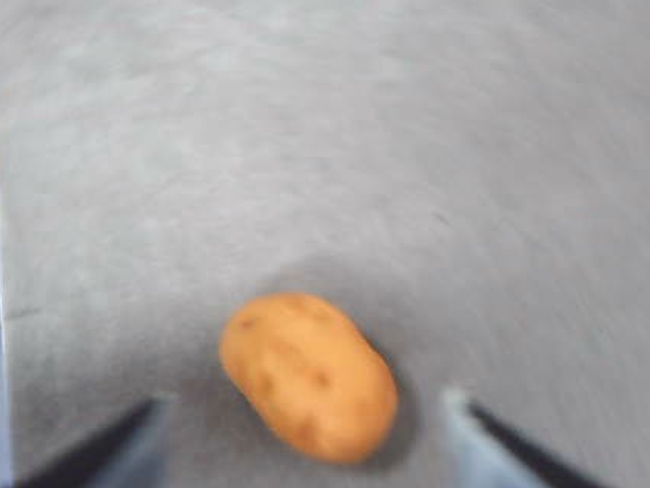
Behind the point at (318, 407), at a greater camera distance, sits the point at (448, 259), by 8.6 cm.
The orange-brown potato at (308, 374) lies at roughly 29.5 cm from the camera.
A string stretched from the dark grey table at (550, 142) to the point at (407, 0) would measure 14.6 cm.
The distance from the camera to the dark grey table at (550, 142) is 41.2 cm.
In camera coordinates, the point at (359, 197) has a depth of 40.2 cm.
The depth at the point at (298, 345) is 30.2 cm.
